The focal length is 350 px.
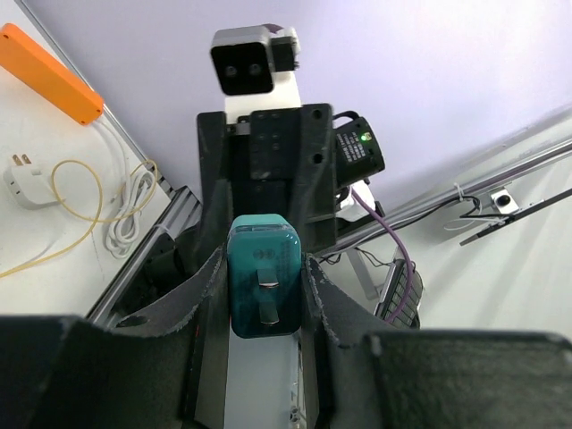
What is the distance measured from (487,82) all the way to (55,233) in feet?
2.607

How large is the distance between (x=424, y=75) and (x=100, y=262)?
66.7cm

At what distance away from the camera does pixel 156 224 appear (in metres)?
0.657

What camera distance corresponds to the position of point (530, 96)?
0.695m

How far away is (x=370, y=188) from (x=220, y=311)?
2.533ft

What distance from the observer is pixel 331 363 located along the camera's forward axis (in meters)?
0.032

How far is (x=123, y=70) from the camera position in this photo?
2.243 ft

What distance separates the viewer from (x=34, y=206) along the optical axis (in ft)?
1.419

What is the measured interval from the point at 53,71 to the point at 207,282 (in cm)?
56.1

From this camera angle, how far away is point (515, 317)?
1082 mm

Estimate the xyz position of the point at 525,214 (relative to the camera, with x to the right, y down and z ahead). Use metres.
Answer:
(0.500, -0.006, 0.717)

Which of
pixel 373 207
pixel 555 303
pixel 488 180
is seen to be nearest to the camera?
pixel 373 207

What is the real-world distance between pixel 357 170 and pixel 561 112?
0.652m

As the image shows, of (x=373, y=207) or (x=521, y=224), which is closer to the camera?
(x=373, y=207)

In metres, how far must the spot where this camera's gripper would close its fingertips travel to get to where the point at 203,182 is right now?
0.094

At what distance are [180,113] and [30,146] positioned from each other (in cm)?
30.4

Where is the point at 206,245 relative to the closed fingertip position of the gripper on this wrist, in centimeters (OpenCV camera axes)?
(-3.8, -0.2, 4.5)

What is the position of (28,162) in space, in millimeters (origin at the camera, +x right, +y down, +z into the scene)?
(-337, -72, 454)

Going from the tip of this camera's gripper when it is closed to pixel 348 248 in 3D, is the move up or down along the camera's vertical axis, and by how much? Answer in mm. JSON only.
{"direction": "down", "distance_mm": 56}

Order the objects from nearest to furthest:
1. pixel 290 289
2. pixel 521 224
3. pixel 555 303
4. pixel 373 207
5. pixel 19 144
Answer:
1. pixel 290 289
2. pixel 19 144
3. pixel 373 207
4. pixel 521 224
5. pixel 555 303

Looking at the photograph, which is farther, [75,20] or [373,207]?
[75,20]

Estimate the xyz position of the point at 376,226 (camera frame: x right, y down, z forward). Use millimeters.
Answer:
(205, 22, 780)

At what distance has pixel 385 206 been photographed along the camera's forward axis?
842 millimetres

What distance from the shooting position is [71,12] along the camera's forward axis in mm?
638

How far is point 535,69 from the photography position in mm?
669

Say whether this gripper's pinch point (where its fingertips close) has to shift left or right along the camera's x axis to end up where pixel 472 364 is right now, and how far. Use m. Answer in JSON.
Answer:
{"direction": "right", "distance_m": 0.024}

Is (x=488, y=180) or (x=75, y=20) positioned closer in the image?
(x=75, y=20)
